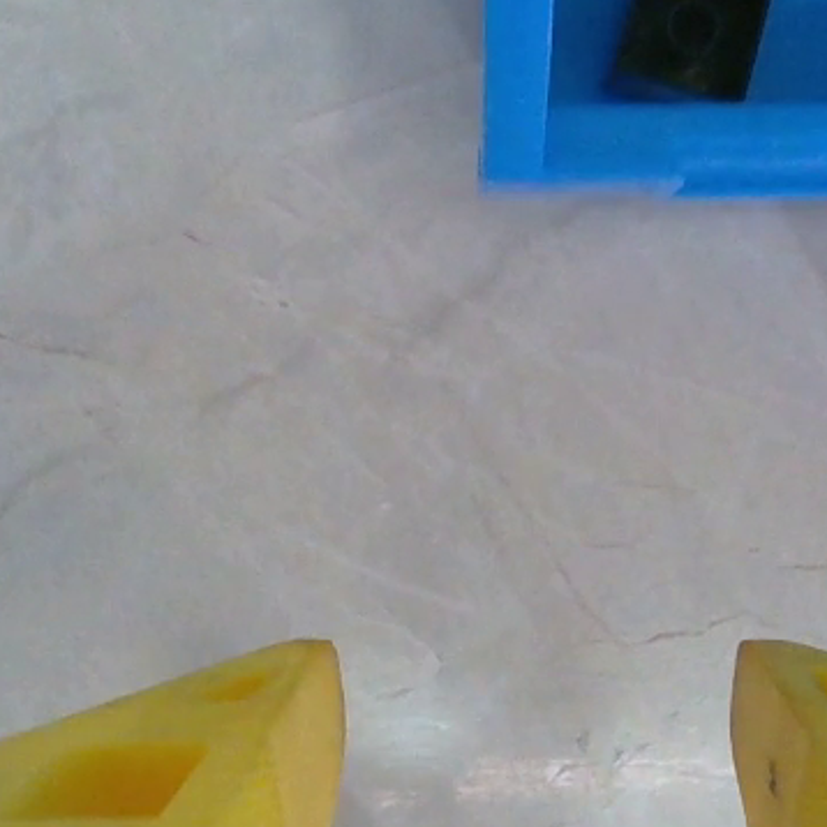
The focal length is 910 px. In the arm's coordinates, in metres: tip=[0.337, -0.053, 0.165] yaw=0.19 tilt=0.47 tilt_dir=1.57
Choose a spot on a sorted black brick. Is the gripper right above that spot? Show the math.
Sorted black brick: pixel (689, 21)
Spot straight below the gripper: (479, 484)
Error right in the image ≈ 0.049 m
Error up in the image ≈ 0.111 m
Image right, in the arm's axes = (cos(yaw), sin(yaw)) = (cos(0.19), sin(0.19)) = (0.982, 0.189)
Image up, in the arm's axes = (-sin(yaw), cos(yaw)) = (-0.189, 0.982)
Move = error right * image right + error up * image up = 0.049 * (0.982, 0.189) + 0.111 * (-0.189, 0.982) = (0.027, 0.118) m
Target = tip + move = (0.337, -0.053) + (0.027, 0.118) = (0.364, 0.065) m
Length of the move = sqrt(0.027^2 + 0.118^2) = 0.121 m
Lined up (within 0.02 m)? 0.121 >= 0.02, so no
